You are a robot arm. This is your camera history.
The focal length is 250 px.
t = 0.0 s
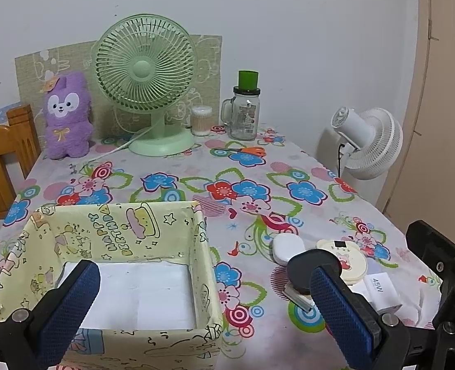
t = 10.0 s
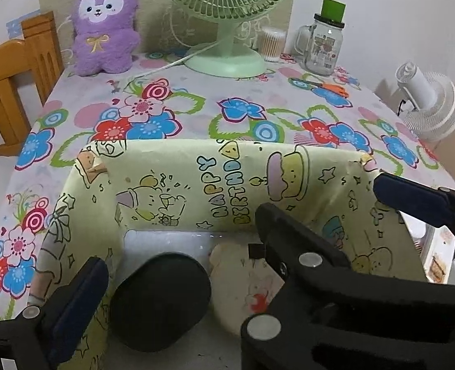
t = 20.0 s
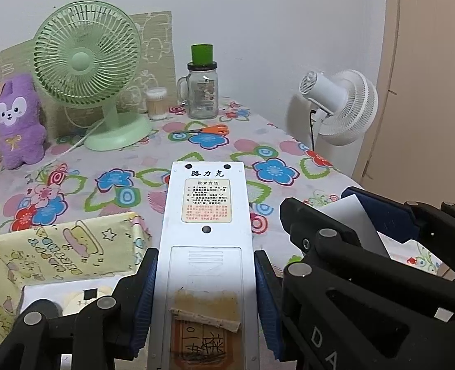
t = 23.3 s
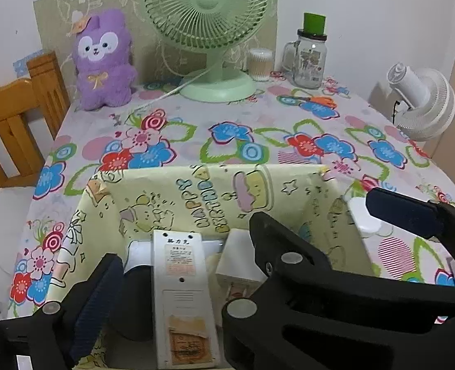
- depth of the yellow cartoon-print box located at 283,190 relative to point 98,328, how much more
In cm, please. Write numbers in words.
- Thirteen centimetres.
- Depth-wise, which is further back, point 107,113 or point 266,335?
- Point 107,113.
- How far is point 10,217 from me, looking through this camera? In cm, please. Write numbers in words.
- Thirty-three centimetres.
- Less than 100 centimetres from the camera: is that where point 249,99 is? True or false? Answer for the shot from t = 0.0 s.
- True.
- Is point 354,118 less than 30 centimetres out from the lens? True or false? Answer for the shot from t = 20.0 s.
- False.
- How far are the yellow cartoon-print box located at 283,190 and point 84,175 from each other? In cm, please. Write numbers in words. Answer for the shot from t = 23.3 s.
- Twenty-eight centimetres.
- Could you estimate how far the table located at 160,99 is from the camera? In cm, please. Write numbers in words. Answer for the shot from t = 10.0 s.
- Thirty-six centimetres.
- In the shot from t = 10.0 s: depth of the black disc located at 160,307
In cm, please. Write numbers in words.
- Fifteen centimetres.
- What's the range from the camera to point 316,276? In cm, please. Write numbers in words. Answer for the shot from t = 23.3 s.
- Seven centimetres.
